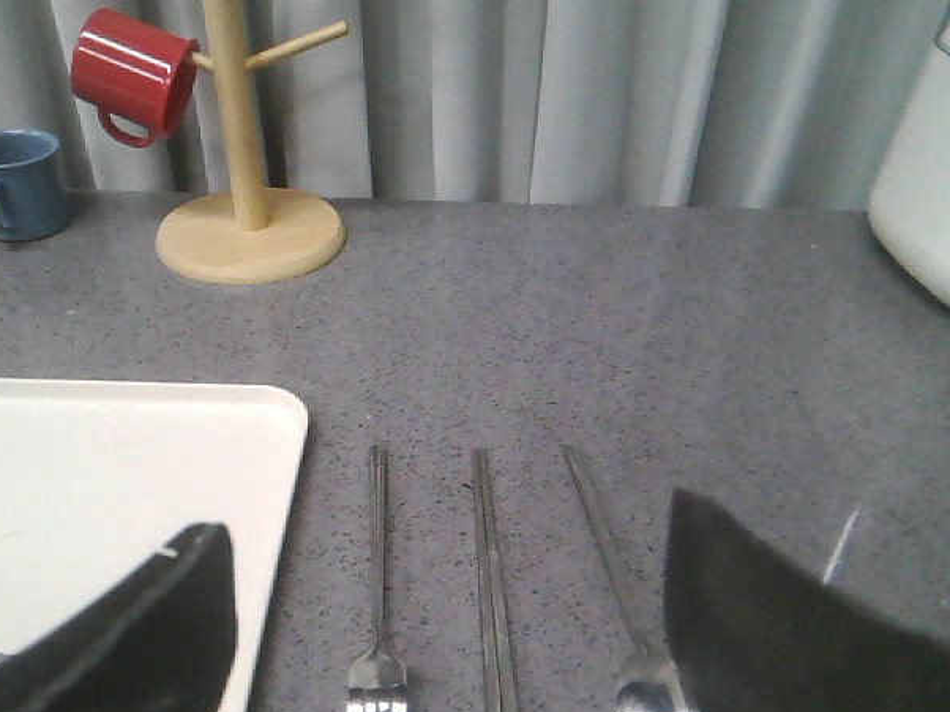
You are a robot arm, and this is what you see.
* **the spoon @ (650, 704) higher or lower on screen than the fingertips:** Lower.
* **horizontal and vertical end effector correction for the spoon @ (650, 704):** Right: 8 cm, then down: 18 cm.
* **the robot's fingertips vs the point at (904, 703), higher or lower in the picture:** Higher.
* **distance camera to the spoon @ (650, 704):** 33 cm.
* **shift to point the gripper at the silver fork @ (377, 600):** Left: 3 cm, then down: 16 cm.
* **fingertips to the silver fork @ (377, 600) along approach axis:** 20 cm.
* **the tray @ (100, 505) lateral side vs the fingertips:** Left.
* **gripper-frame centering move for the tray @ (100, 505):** Left: 18 cm, then down: 14 cm.
